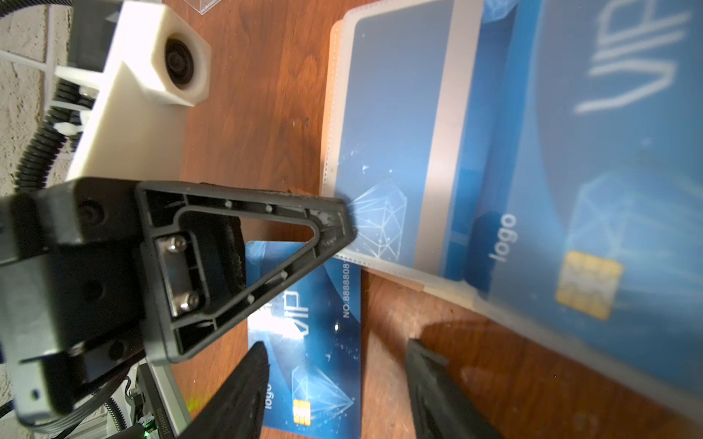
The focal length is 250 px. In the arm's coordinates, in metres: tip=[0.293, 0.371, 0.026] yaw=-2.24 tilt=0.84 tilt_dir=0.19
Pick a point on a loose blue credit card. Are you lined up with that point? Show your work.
Loose blue credit card: at (319, 341)
Where the gripper would land if it went straight down: (361, 343)
Gap right in the image ≈ -0.020 m
Gap up in the image ≈ -0.003 m
Image right, in the arm's axes = (cos(yaw), sin(yaw)) = (cos(-2.24), sin(-2.24)) = (-0.620, -0.784)
Image up, in the arm's axes = (-sin(yaw), cos(yaw)) = (0.784, -0.620)
Move = gap right · image right + gap up · image up = -0.020 · (-0.620, -0.784) + (-0.003) · (0.784, -0.620) = (0.010, 0.018) m
Goal = tip + move = (0.293, 0.371) + (0.010, 0.018) = (0.303, 0.389) m
Distance to move = √(0.010² + 0.018²) = 0.021 m
Lined up (within 0.02 m)? 0.021 ≥ 0.02, so no
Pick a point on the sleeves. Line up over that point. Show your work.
Sleeves: at (395, 124)
Where the gripper would land if it went straight down: (361, 343)
Gap right in the image ≈ 0.022 m
Gap up in the image ≈ 0.081 m
Image right, in the arm's axes = (cos(yaw), sin(yaw)) = (cos(-2.24), sin(-2.24)) = (-0.620, -0.784)
Image up, in the arm's axes = (-sin(yaw), cos(yaw)) = (0.784, -0.620)
Move = gap right · image right + gap up · image up = 0.022 · (-0.620, -0.784) + 0.081 · (0.784, -0.620) = (0.050, -0.067) m
Goal = tip + move = (0.293, 0.371) + (0.050, -0.067) = (0.343, 0.304) m
Distance to move = √(0.050² + (-0.067)²) = 0.084 m
Lined up already (within 0.02 m)? 0.084 ≥ 0.02, so no
